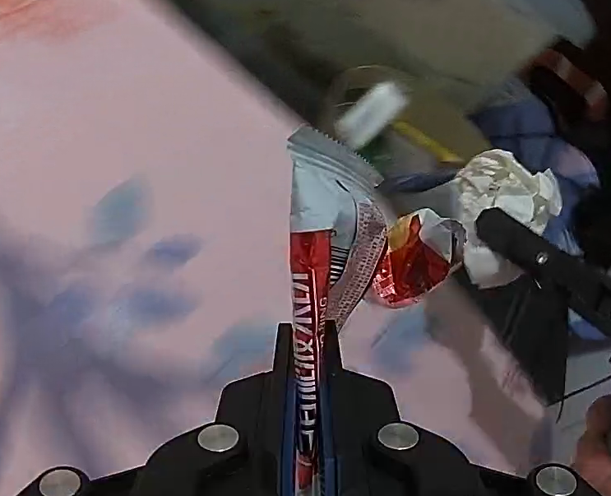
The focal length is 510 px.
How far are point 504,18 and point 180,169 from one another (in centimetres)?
36.4

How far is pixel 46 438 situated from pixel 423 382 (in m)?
0.202

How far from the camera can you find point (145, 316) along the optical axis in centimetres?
21.7

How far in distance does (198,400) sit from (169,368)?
0.019m

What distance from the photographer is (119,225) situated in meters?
0.235

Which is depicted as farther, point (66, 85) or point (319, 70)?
point (319, 70)

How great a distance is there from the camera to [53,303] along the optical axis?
0.197m

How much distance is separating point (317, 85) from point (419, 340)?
37.6cm

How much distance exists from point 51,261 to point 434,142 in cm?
42.7

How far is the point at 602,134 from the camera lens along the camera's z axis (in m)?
0.872

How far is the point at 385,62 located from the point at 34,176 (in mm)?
405

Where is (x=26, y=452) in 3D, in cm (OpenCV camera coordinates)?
(-10.5, 7.9, 15.8)

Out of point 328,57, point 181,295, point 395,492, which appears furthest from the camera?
point 328,57

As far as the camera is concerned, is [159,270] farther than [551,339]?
No

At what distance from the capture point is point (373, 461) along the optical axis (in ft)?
0.251

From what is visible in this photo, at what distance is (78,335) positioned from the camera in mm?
196

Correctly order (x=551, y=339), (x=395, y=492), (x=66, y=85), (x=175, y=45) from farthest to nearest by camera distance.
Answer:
(x=551, y=339) → (x=175, y=45) → (x=66, y=85) → (x=395, y=492)

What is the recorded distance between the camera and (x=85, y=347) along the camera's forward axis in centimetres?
19.5

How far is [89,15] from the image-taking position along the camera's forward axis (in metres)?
0.312

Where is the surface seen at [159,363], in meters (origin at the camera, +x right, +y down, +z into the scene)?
(-0.063, 0.051, 0.209)

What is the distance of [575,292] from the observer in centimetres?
19.0

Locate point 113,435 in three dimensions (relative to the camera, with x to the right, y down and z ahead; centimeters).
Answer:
(-7.6, 7.5, 18.1)

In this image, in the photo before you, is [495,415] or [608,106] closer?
[495,415]
